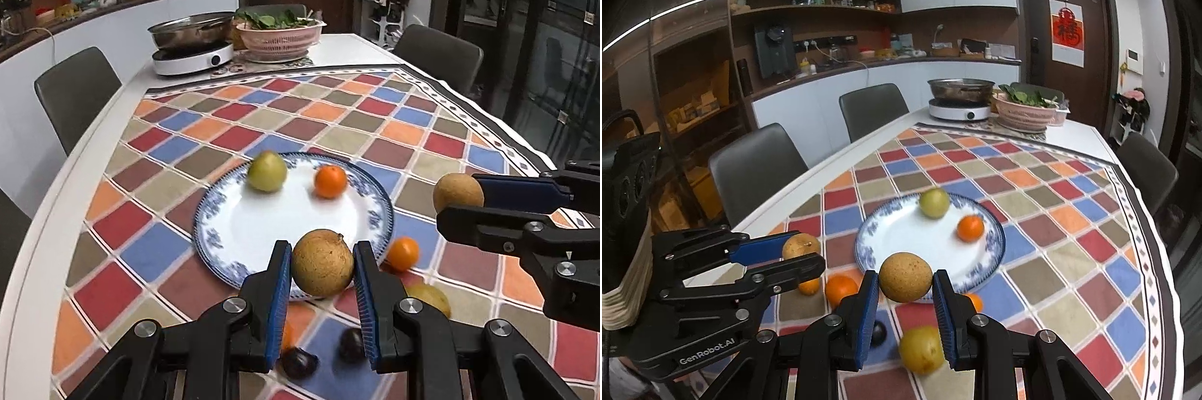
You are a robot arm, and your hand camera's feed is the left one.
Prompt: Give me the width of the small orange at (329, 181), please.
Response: 4.0 cm

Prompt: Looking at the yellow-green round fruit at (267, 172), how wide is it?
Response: 4.6 cm

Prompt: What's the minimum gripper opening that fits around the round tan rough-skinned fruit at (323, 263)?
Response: 2.3 cm

